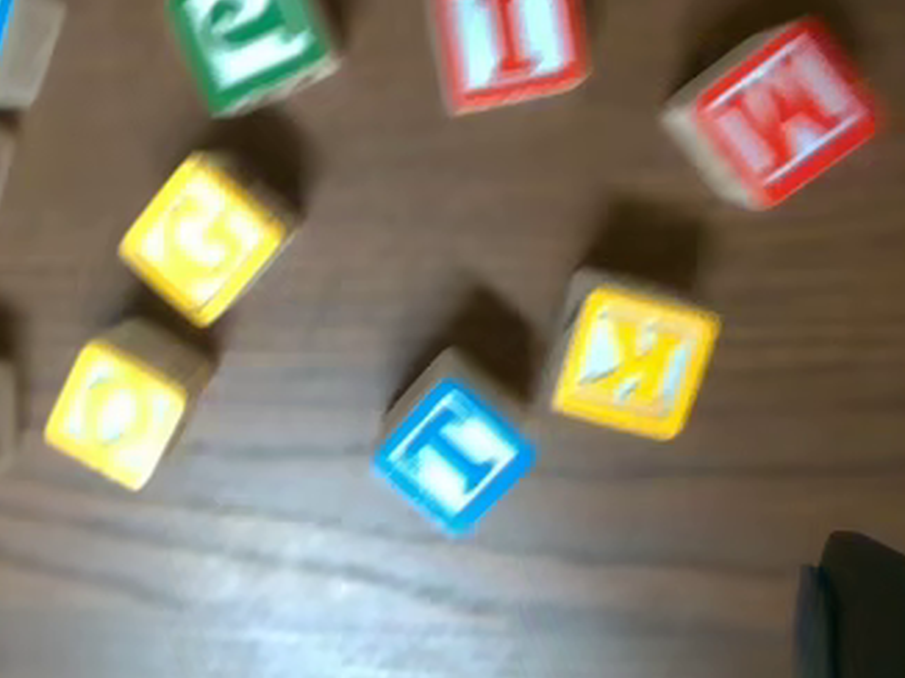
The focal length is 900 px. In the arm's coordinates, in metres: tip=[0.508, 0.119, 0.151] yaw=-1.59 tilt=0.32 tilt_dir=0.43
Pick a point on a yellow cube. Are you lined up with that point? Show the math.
Yellow cube: pixel (209, 232)
Spot straight below the gripper: (415, 354)
Offset right in the image ~ -0.049 m
Offset up in the image ~ 0.034 m
Image right, in the arm's axes = (cos(yaw), sin(yaw)) = (cos(-1.59), sin(-1.59)) = (-0.019, -1.000)
Image up, in the arm's axes = (-sin(yaw), cos(yaw)) = (1.000, -0.019)
Move = offset right * image right + offset up * image up = -0.049 * (-0.019, -1.000) + 0.034 * (1.000, -0.019) = (0.035, 0.048) m
New position = tip + move = (0.508, 0.119) + (0.035, 0.048) = (0.543, 0.167) m
Distance to move = sqrt(0.035**2 + 0.048**2) = 0.059 m
Lined up (within 0.02 m)? 0.059 >= 0.02, so no
